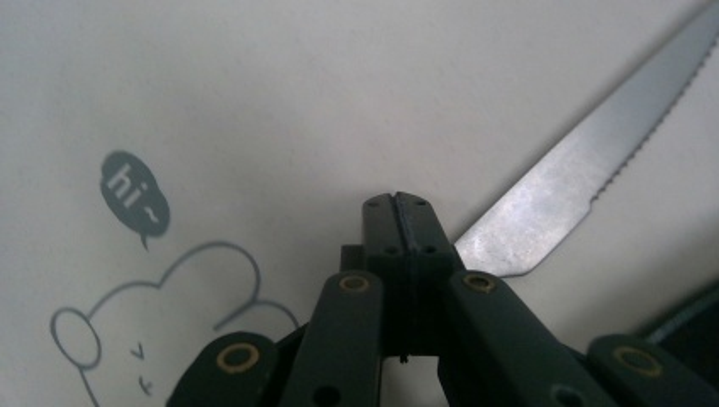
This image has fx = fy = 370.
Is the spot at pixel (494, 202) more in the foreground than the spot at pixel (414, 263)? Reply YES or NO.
NO
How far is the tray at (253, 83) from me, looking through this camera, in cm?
12.0
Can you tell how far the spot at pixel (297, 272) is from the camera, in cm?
11.8
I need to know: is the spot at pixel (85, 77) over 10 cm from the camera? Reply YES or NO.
YES
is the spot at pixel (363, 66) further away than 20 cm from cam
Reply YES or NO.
NO
